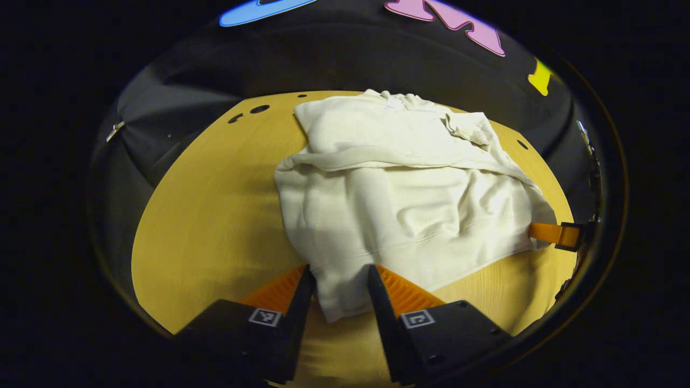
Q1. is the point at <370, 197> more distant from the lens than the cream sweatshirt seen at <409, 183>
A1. no

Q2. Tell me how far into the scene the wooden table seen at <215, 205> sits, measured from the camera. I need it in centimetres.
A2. about 18.1 cm

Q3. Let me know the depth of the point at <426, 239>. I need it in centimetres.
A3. about 14.8 cm

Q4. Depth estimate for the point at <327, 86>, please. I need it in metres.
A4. about 0.388 m

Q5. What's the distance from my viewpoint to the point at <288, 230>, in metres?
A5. about 0.160 m

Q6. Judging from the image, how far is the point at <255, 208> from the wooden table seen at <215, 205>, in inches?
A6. about 2.6 in

